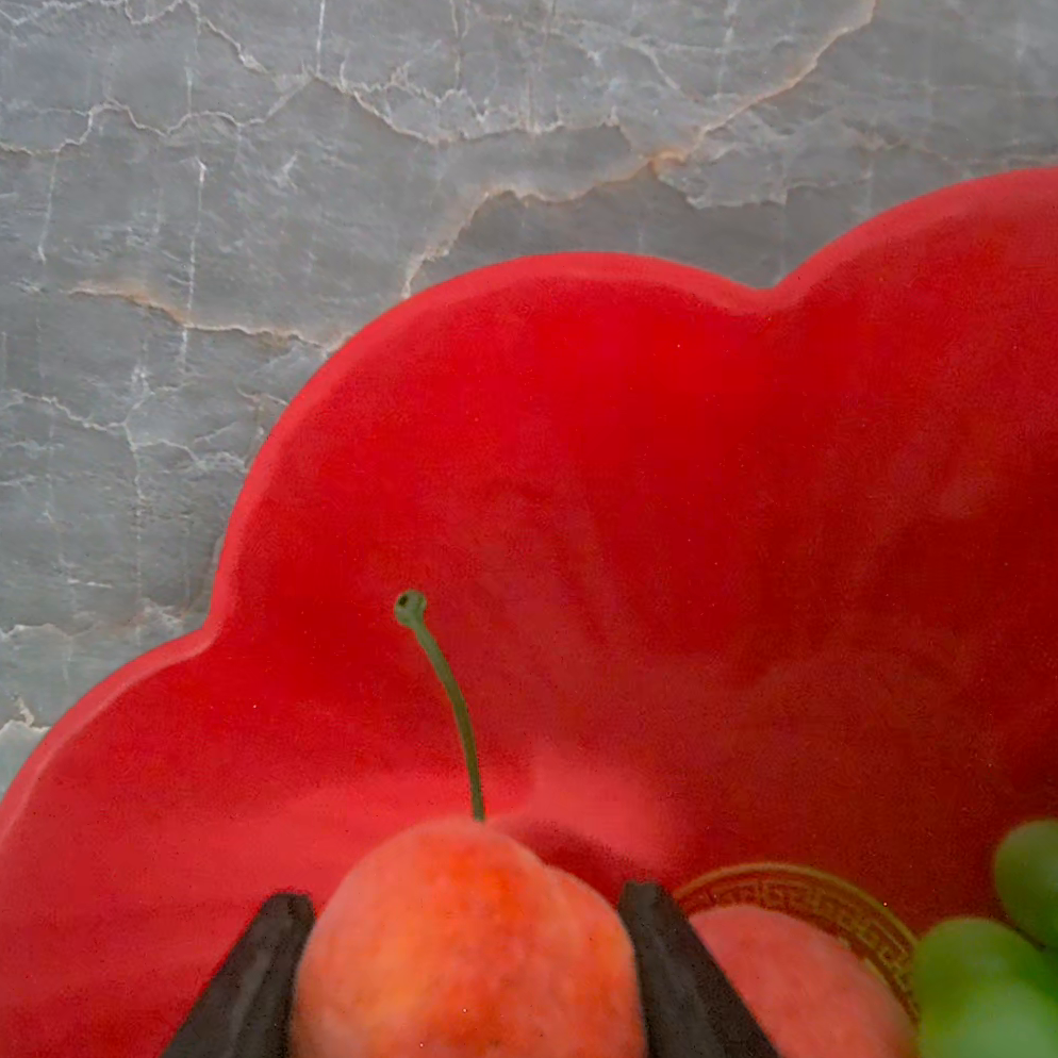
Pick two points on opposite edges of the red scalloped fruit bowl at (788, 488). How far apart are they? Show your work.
Physical size ≈ 10.5 cm
Opposite edges: (604, 255), (765, 860)
Apparent size = √((765 - 604)² + (860 - 255)²) = 626 px
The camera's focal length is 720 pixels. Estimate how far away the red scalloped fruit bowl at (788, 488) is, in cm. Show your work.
Distance from the camera = focal length × physical size / apparent size = 720 × 10.5 / 626 = 12.1 cm
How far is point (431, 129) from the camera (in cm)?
15.8
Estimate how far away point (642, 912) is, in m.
0.088
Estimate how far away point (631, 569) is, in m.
0.127
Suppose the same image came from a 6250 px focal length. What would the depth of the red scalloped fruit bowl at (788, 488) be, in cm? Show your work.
Distance from the camera = focal length × physical size / apparent size = 6250 × 10.5 / 626 = 104.8 cm
